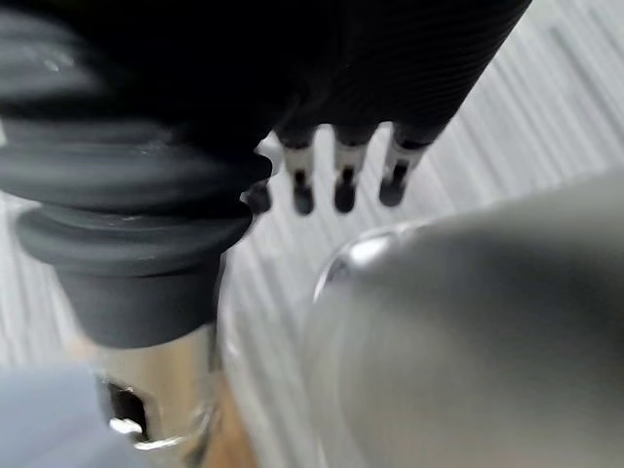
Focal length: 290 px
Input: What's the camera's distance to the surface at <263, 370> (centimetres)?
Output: Roughly 67.2 centimetres
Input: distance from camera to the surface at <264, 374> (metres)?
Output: Roughly 0.671 metres
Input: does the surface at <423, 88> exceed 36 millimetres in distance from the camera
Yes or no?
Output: Yes
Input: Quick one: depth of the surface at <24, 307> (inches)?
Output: Roughly 36.4 inches
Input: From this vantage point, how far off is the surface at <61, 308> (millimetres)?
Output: Roughly 871 millimetres
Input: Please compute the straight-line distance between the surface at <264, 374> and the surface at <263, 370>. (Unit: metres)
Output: Roughly 0.011 metres
